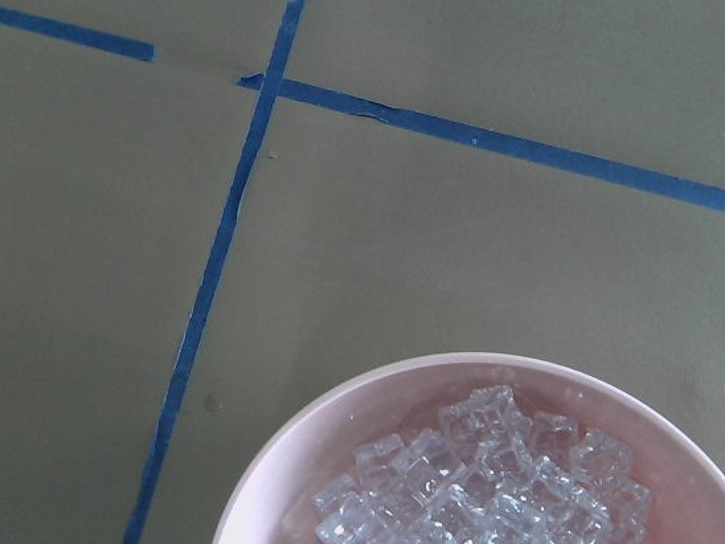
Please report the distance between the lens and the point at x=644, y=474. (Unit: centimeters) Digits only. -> 25.0
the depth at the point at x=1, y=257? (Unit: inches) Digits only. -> 14.1
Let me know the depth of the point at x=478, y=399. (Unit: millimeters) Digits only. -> 269
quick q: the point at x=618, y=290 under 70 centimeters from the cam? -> Yep.
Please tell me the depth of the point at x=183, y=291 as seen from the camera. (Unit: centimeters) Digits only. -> 33.7
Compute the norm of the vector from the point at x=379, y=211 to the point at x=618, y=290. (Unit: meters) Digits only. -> 0.126
